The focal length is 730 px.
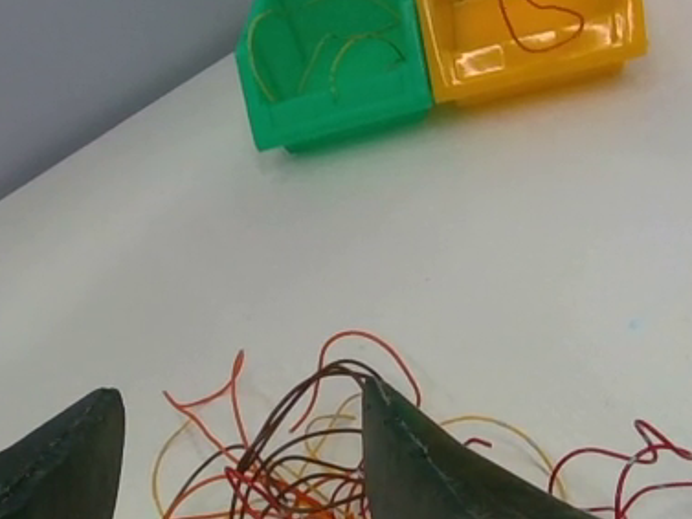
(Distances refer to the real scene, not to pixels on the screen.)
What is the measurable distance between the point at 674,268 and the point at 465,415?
0.118m

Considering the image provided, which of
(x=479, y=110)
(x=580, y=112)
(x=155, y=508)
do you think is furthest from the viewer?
(x=479, y=110)

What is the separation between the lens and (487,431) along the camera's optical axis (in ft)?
1.026

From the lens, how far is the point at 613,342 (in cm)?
32.7

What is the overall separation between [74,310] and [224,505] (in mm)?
211

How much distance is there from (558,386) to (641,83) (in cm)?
22.3

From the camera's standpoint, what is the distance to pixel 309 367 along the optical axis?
0.370m

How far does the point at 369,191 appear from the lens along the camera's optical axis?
0.462 m

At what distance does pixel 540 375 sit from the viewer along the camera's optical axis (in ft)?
1.070

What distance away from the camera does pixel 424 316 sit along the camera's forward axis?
0.371m

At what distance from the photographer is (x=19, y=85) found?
0.614 m

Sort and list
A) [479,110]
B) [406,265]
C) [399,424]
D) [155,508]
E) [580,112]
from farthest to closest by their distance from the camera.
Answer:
[479,110] → [580,112] → [406,265] → [155,508] → [399,424]

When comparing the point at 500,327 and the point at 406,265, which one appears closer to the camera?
the point at 500,327

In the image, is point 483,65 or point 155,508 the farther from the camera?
point 483,65

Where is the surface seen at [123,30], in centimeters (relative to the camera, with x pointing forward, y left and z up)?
(64.0, 19.8, 20.4)

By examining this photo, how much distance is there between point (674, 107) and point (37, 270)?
0.433 m

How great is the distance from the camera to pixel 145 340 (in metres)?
0.426

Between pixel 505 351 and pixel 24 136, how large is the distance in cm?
49.2

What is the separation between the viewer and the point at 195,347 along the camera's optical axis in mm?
409

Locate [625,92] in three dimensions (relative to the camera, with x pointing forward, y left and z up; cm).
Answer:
(45.2, -16.2, 9.7)

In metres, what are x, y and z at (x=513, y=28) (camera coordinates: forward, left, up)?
(0.540, -0.117, 0.163)

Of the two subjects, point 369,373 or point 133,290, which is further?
point 133,290

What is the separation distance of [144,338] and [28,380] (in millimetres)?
82
